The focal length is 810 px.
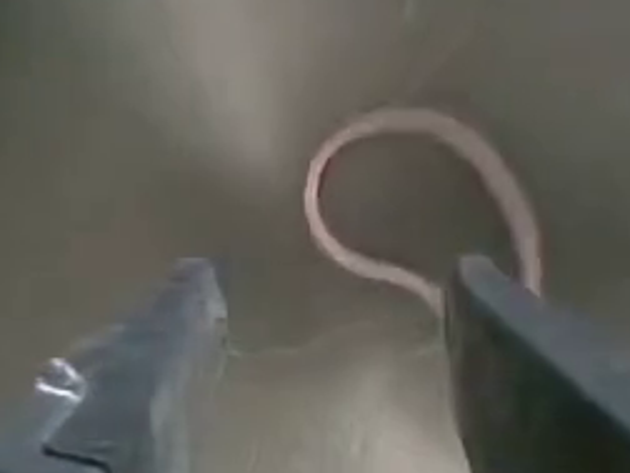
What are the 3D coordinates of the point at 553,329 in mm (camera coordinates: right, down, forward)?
(24, 9, 85)

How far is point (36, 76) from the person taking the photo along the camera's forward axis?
0.599 ft

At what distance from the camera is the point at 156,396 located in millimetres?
71

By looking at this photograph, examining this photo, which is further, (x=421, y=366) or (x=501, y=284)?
(x=421, y=366)

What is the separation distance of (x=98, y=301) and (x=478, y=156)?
90 millimetres

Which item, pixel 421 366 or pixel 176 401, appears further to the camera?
pixel 421 366

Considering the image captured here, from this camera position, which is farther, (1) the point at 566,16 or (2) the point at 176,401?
(1) the point at 566,16

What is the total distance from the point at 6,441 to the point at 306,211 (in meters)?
0.118

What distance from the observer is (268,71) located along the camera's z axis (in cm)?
17.5

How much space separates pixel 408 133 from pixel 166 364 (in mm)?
108

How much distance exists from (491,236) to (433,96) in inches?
1.24

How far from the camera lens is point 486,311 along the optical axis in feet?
0.299

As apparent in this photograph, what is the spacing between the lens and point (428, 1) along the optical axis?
0.555 feet

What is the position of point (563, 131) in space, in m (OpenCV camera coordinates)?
(0.050, -0.022, 0.168)

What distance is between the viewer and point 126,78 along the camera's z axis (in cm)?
18.0

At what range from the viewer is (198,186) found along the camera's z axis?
17.9cm

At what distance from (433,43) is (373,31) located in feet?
0.042

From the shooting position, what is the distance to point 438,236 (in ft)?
0.566

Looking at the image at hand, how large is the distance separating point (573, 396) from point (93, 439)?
0.133ft

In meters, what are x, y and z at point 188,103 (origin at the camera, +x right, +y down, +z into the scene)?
(-0.028, -0.030, 0.178)

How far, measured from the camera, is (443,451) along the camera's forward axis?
17.6cm
